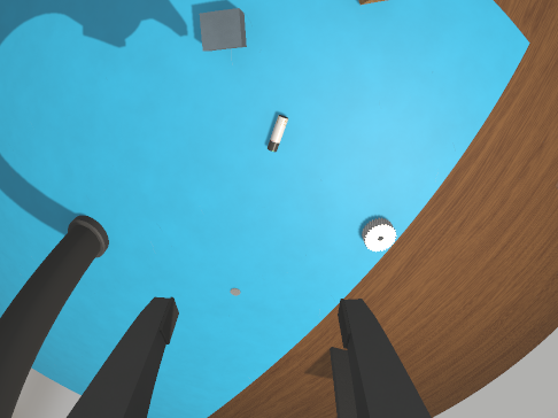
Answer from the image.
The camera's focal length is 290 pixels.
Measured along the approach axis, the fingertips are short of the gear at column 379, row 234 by twelve inches.
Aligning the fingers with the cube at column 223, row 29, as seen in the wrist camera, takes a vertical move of five inches up.
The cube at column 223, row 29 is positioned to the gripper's left.
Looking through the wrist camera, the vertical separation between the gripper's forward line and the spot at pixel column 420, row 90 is three inches up.
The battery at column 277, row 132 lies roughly twelve inches from the fingertips.
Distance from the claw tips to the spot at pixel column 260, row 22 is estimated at thirteen inches.
